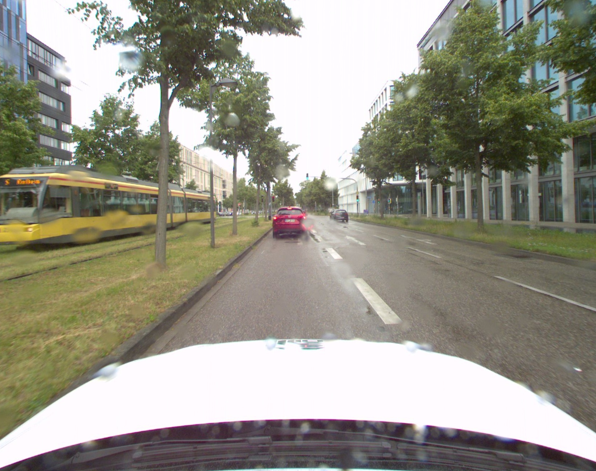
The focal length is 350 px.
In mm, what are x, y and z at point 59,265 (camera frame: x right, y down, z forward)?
(-6202, 759, 8986)

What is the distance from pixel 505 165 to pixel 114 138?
28.2m

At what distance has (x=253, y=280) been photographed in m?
7.36

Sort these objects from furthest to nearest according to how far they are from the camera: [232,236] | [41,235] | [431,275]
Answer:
1. [232,236]
2. [41,235]
3. [431,275]

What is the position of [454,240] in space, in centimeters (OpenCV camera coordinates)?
(721, 18, 1639)

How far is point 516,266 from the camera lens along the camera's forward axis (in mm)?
9032

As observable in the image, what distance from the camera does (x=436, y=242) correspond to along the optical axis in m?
15.2

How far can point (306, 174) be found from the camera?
154ft

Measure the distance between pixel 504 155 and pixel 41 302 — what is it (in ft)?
62.3

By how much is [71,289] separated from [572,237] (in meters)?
18.0

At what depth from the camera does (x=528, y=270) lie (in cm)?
835

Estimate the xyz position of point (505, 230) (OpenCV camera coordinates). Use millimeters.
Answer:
(10875, -326, 18677)

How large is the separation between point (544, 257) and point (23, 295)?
12892mm

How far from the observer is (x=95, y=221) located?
15327mm

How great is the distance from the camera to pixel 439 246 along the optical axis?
13.5 m

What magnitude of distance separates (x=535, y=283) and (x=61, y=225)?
50.8 ft

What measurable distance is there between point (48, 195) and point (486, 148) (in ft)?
68.0

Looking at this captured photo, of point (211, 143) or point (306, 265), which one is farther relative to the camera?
point (211, 143)

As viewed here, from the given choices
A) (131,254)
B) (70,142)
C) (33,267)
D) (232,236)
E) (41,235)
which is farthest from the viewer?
(70,142)

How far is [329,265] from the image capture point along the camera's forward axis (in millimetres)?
9238

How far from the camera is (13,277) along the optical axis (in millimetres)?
7621

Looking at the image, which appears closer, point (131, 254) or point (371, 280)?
point (371, 280)

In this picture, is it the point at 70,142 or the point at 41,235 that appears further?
the point at 70,142
